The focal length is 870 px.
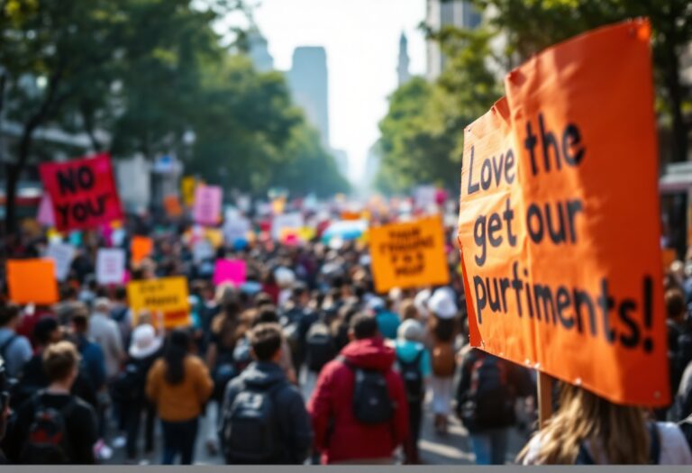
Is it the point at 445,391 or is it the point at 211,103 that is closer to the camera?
the point at 445,391

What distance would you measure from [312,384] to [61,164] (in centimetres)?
465

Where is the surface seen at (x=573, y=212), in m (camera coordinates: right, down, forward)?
(0.63, -0.07, 2.38)

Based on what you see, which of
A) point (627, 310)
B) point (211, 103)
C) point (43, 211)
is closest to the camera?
point (627, 310)

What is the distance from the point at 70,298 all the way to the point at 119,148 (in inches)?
1020

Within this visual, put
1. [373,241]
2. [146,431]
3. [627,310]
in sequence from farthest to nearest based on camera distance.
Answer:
1. [373,241]
2. [146,431]
3. [627,310]

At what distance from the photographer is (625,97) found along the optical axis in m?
2.17

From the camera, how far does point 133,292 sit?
991 cm

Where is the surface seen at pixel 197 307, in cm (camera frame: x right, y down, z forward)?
(-196, 94, 1147)

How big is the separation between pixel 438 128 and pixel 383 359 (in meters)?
38.5

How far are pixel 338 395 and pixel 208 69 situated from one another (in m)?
50.0

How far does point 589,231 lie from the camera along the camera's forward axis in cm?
229

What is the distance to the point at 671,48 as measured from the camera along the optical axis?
1653 centimetres

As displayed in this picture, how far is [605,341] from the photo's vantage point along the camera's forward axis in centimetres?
226

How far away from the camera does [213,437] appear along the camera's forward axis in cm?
929

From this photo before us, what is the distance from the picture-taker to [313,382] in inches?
491

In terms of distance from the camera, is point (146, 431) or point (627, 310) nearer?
point (627, 310)

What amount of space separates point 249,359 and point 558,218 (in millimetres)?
4652

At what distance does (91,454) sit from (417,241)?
649cm

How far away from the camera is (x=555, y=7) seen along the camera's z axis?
50.8ft

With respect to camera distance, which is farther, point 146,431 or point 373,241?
point 373,241

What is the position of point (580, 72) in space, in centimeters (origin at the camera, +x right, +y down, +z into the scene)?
(63, -44, 231)

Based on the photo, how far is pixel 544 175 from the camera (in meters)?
2.60
